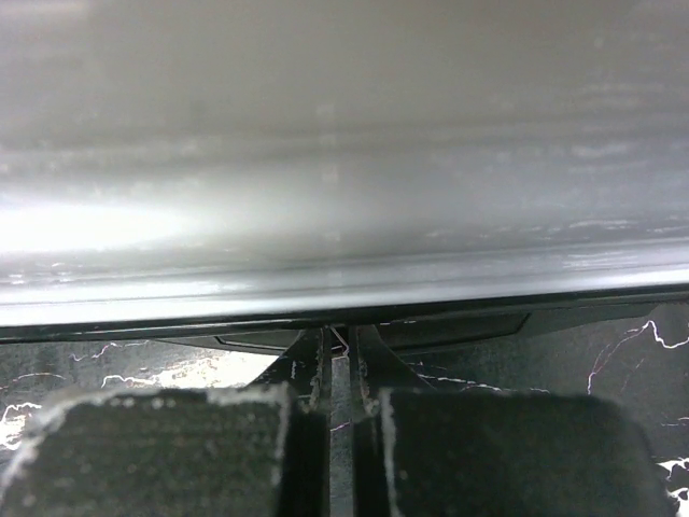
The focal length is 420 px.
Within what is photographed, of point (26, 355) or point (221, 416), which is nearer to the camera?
point (221, 416)

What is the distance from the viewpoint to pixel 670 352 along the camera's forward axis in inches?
8.94

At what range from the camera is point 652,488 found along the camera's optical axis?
0.030 m

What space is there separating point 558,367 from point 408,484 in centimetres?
22.9

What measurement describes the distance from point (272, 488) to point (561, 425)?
0.076 ft

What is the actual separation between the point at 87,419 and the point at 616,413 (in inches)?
1.63

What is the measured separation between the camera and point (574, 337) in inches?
9.02

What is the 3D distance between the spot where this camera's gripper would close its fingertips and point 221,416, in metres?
0.117

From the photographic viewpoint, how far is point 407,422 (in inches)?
1.29

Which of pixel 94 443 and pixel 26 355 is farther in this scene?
pixel 26 355

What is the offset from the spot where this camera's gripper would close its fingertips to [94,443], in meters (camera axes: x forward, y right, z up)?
(-0.118, -0.018, 0.006)

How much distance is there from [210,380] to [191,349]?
20mm

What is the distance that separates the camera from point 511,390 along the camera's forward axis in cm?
22.5

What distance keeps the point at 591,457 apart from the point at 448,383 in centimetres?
20.6

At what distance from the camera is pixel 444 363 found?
0.228 metres

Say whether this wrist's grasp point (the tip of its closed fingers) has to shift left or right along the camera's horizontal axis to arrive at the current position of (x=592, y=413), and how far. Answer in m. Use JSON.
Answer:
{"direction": "right", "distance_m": 0.021}

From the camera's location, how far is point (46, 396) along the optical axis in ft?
0.751

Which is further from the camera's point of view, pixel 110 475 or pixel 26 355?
pixel 26 355

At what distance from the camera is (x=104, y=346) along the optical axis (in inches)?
9.17

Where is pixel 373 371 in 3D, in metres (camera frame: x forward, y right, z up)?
(0.088, 0.005, -0.022)

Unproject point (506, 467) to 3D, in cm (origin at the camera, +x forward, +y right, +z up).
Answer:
(3.0, 1.1, -1.5)

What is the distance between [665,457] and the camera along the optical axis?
21.9cm

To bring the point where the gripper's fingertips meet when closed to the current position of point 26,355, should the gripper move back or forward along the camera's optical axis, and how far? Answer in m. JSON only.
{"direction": "forward", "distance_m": 0.083}

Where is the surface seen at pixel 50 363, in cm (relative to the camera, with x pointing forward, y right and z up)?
(23.2, -16.6, -5.6)

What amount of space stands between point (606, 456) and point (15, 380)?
290 mm
